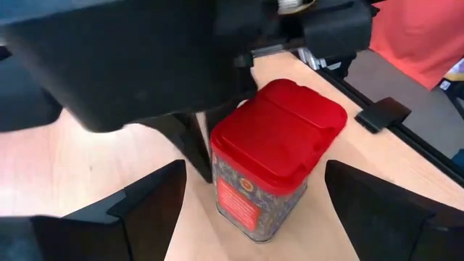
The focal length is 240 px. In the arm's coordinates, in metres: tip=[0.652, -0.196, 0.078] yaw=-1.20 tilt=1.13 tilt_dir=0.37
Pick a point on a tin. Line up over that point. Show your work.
Tin: at (275, 155)
Going straight down, the gripper lands at: (255, 173)
Error right in the image: about 0.007 m
Error up in the image: about -0.002 m
Image right, in the arm's axes = (cos(yaw), sin(yaw)) = (cos(-1.20), sin(-1.20)) = (0.362, -0.932)
Image up, in the arm's axes = (-sin(yaw), cos(yaw)) = (0.932, 0.362)
Move = error right * image right + error up * image up = 0.007 * (0.362, -0.932) + (-0.002) * (0.932, 0.362) = (0.001, -0.007) m
New position = tip + move = (0.652, -0.196) + (0.001, -0.007) = (0.653, -0.203) m
Length of the move = sqrt(0.001^2 + (-0.007)^2) = 0.007 m
Lined up to begin with (within 0.02 m)? 0.007 < 0.02, so yes
